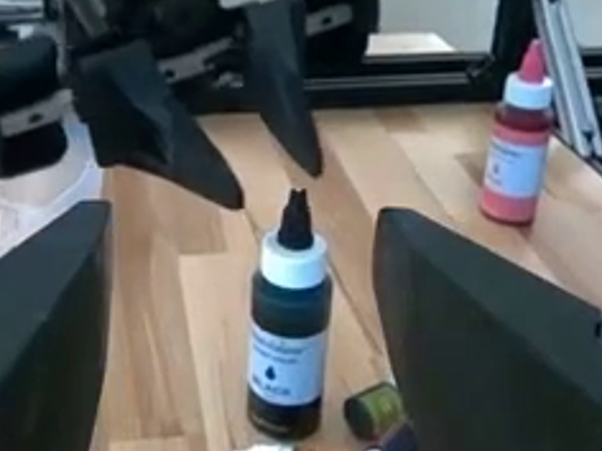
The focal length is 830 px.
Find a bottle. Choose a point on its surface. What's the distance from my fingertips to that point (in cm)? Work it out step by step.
Where the fingertips would meet: pixel (260, 248), depth: about 11.0 cm
Bottle: pixel (289, 284), depth: about 34.5 cm
Forward = object depth - fingertip depth = 34.5 - 11.0 = 23.5 cm
Right of the fingertips: about 3.4 cm
Down from the fingertips: about 5.6 cm
Straight-line distance = sqrt(forward^2 + right^2 + down^2) = sqrt(23.5^2 + 3.4^2 + 5.6^2) = 24.4 cm
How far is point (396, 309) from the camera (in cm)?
9.7
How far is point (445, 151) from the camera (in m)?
0.647
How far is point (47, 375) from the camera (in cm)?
7.4
